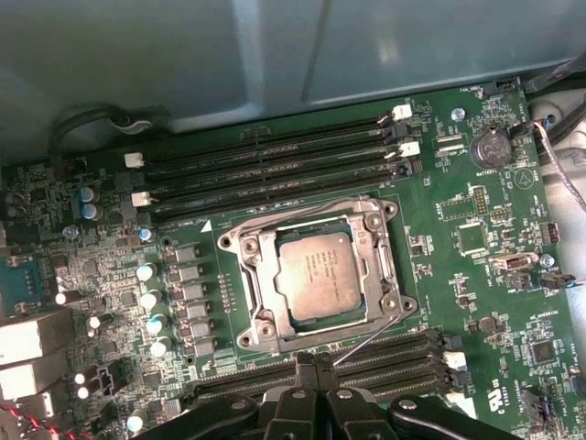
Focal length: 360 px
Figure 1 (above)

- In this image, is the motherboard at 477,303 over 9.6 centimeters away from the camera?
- yes
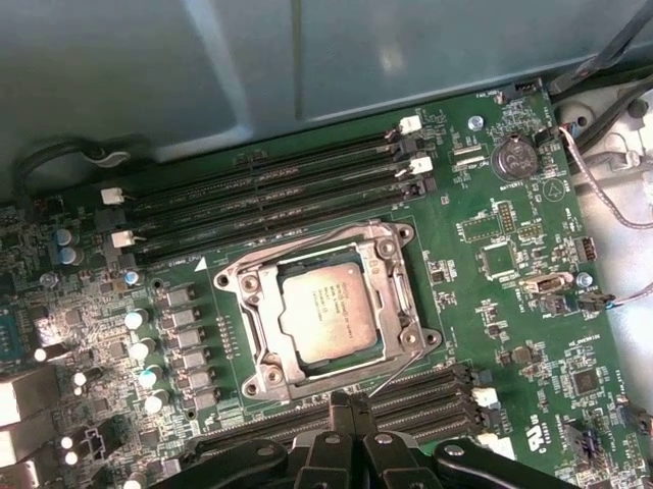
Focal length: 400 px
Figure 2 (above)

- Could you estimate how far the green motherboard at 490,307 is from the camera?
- about 20.9 centimeters
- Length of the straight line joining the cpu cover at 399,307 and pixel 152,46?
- about 14.9 centimeters
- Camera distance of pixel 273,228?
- about 20.1 centimeters
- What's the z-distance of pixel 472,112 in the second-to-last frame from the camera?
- about 21.3 centimeters
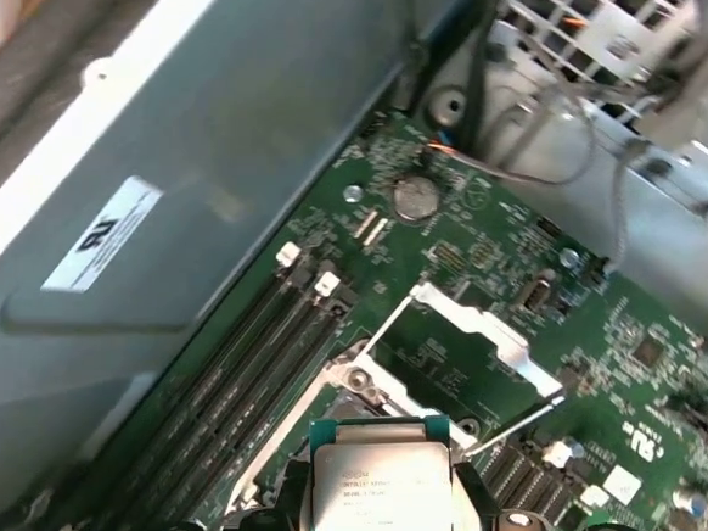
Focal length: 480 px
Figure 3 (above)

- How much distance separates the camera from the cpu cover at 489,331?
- about 15.7 centimeters
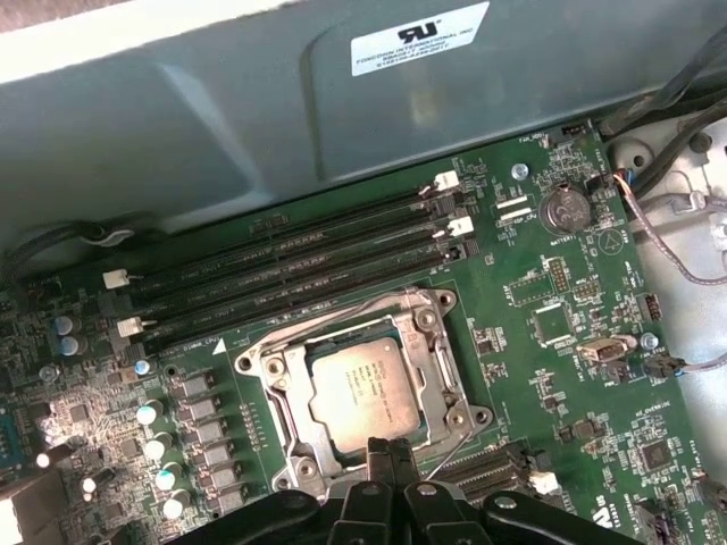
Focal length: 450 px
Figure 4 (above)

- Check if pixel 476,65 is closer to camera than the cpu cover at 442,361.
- yes
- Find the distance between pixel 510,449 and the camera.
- about 20.0 centimeters
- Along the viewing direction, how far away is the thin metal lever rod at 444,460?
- about 20.0 centimeters
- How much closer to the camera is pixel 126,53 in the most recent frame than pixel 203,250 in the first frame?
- 14.5 centimeters
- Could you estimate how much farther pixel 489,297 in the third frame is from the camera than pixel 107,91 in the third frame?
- about 14.5 centimeters
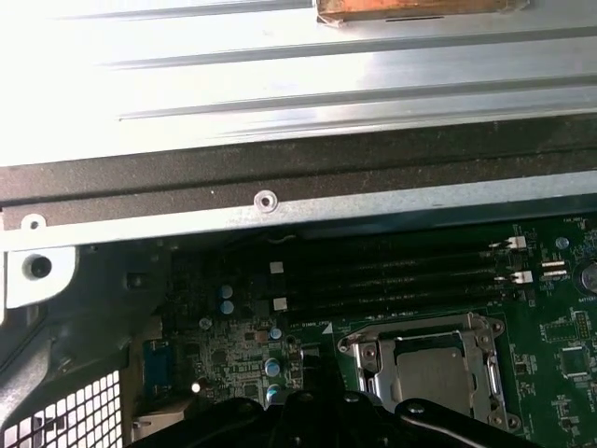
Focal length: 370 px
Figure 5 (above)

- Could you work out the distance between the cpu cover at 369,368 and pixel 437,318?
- about 5.1 centimeters
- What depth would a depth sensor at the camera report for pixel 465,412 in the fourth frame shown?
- about 19.9 centimeters
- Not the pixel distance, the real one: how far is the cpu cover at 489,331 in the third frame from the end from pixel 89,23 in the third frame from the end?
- about 13.3 centimeters
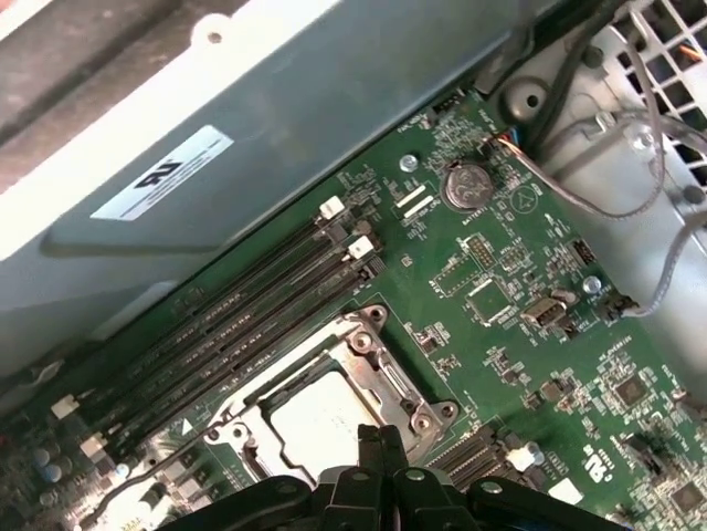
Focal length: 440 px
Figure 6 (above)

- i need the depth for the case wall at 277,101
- about 9.5 centimeters
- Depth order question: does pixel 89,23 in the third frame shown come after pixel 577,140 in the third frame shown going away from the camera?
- no
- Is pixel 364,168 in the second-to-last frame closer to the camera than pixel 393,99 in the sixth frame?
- yes
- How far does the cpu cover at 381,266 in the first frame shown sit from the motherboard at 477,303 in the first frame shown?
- about 6.4 centimeters
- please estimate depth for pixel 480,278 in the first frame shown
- about 21.0 centimeters
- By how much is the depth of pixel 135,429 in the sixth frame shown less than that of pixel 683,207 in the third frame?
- 3.0 centimeters
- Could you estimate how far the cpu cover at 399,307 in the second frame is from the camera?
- about 19.9 centimeters
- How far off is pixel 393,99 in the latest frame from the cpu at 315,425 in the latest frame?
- about 14.0 centimeters
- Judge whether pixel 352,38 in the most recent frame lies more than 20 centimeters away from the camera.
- no
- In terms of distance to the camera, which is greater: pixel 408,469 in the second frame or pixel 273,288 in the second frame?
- pixel 273,288 in the second frame
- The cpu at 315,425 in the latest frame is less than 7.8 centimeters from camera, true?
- no
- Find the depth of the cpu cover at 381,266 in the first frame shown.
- about 20.0 centimeters
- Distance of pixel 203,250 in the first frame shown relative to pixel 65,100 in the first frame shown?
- about 9.5 centimeters
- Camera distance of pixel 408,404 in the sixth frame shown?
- about 19.9 centimeters
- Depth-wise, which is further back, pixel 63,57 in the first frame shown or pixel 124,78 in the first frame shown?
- pixel 124,78 in the first frame shown
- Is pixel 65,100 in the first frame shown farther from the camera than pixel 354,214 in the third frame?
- no
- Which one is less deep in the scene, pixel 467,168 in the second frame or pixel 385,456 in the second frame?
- pixel 385,456 in the second frame
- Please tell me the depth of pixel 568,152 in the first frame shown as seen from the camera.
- about 23.2 centimeters
